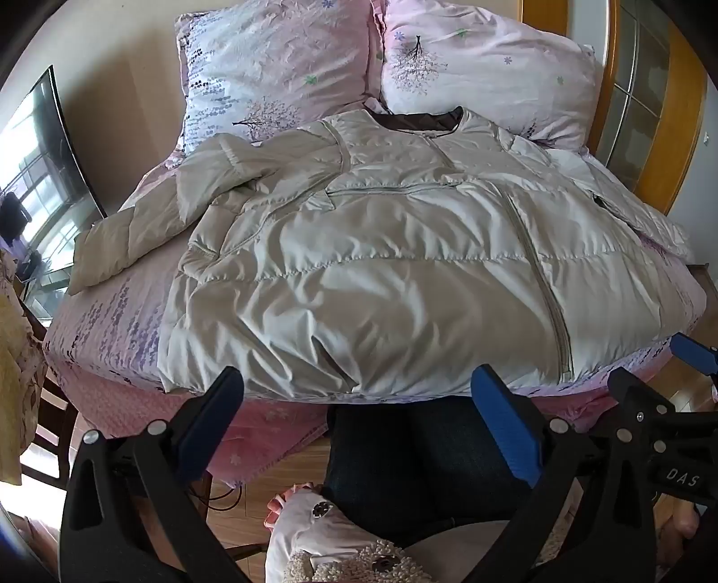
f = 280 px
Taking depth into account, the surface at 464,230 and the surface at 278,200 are 17.6 centimeters apart.
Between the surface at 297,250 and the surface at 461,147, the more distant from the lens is the surface at 461,147.
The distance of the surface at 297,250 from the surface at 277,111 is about 42.5 centimeters.
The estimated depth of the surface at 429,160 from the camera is 33.9 centimeters.
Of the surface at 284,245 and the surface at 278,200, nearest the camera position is the surface at 284,245.
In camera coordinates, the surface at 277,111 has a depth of 44.5 centimeters.
